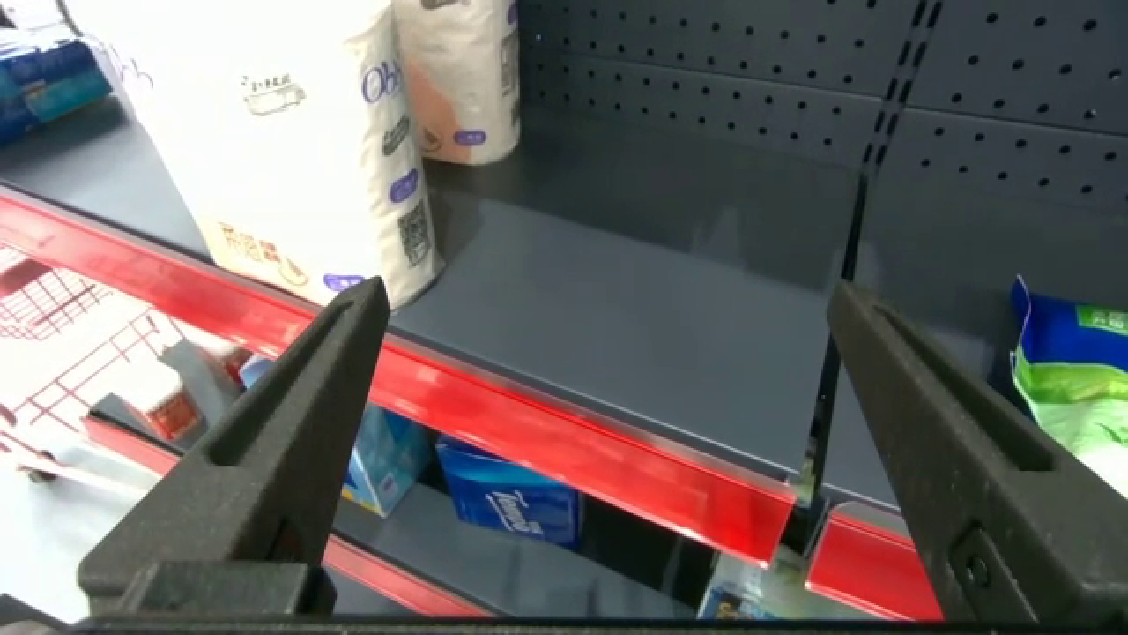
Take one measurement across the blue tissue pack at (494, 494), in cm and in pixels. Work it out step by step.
True size ≈ 14.4 cm
Edges: (444, 473), (579, 530)
Size in the image = √((579 − 444)² + (530 − 473)²) = 147 px
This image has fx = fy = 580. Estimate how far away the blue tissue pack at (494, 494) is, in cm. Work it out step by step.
Distance = focal length × true size / size in the image = 580 × 14.4 / 147 = 56.8 cm
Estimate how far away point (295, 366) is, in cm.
9.3
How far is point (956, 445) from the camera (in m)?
0.08
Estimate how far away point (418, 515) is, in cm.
64.4
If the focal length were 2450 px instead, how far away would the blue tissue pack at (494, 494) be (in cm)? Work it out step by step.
Distance = focal length × true size / size in the image = 2450 × 14.4 / 147 = 240.0 cm
